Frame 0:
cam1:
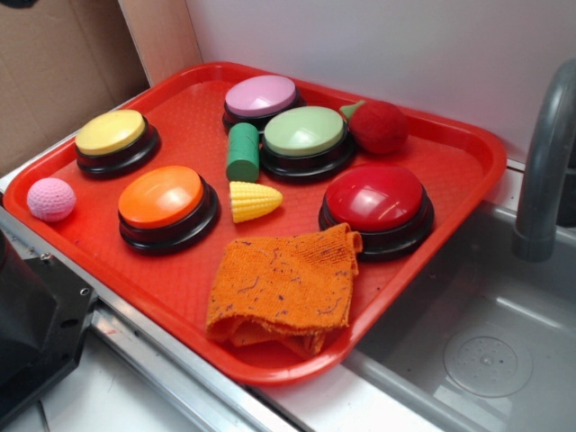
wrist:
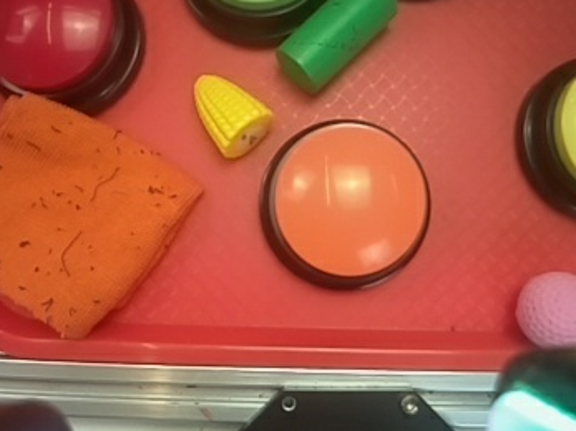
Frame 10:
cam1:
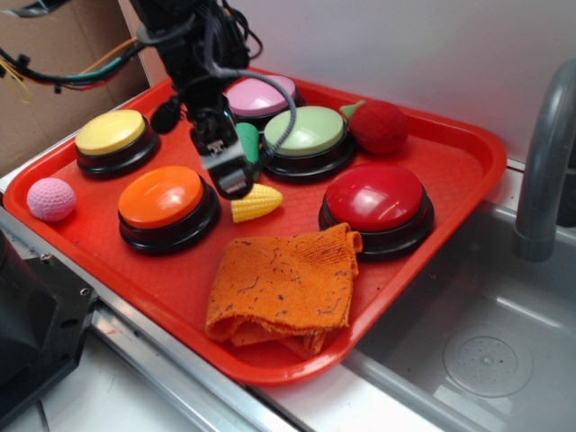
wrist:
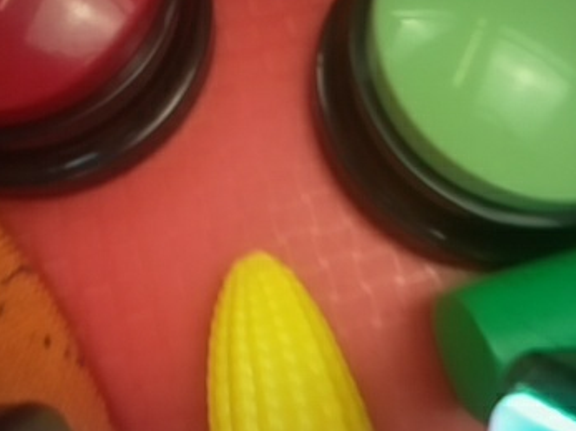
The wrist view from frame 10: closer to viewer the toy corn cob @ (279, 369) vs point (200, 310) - the toy corn cob @ (279, 369)
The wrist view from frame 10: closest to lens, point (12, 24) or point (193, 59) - point (12, 24)
